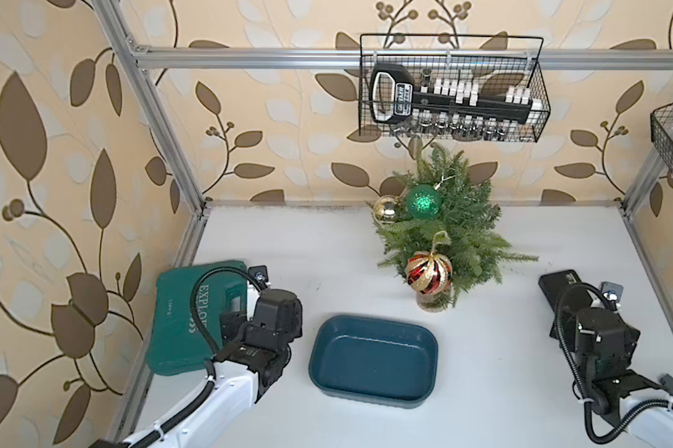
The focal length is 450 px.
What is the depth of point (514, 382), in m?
0.916
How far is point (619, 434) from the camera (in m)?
0.583
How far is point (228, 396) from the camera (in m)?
0.551
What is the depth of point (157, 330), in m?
1.000
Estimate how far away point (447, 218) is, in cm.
75.7
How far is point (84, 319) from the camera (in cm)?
82.5
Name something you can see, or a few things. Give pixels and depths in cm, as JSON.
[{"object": "gold shiny ball ornament", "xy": [387, 209], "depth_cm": 79.9}, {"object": "green glitter ball ornament", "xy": [424, 201], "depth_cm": 71.8}, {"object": "socket set black holder", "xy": [393, 97], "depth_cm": 86.8}]
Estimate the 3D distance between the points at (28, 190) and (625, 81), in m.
1.149
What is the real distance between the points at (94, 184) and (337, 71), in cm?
53.0
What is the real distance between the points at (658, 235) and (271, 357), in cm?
105.3
